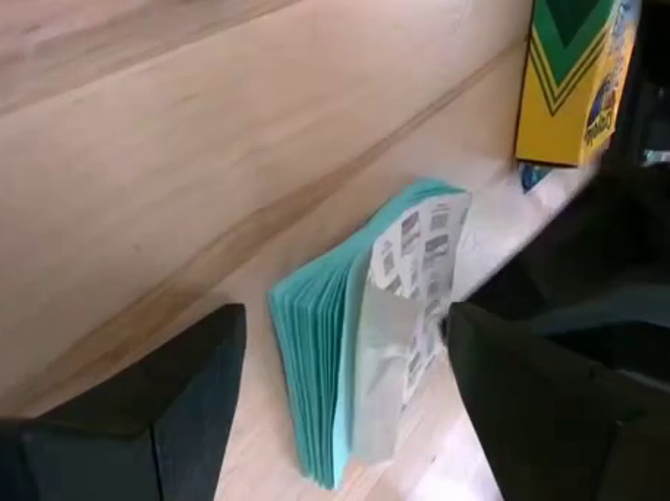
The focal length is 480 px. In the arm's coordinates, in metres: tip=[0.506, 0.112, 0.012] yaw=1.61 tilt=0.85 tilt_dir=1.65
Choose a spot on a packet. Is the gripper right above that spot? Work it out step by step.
Packet: at (370, 325)
Where the gripper would land: (308, 306)
Error right in the picture: about 0.019 m
Error up in the picture: about -0.011 m
Picture right, in the arm's axes = (cos(yaw), sin(yaw)) = (cos(1.61), sin(1.61)) = (-0.039, 0.999)
Picture up, in the arm's axes = (-sin(yaw), cos(yaw)) = (-0.999, -0.039)
Move = error right * picture right + error up * picture up = 0.019 * (-0.039, 0.999) + (-0.011) * (-0.999, -0.039) = (0.010, 0.019) m
Target = tip + move = (0.506, 0.112) + (0.010, 0.019) = (0.516, 0.131) m
Distance to move = sqrt(0.010^2 + 0.019^2) = 0.021 m
Lined up (within 0.02 m)? 0.021 >= 0.02, so no
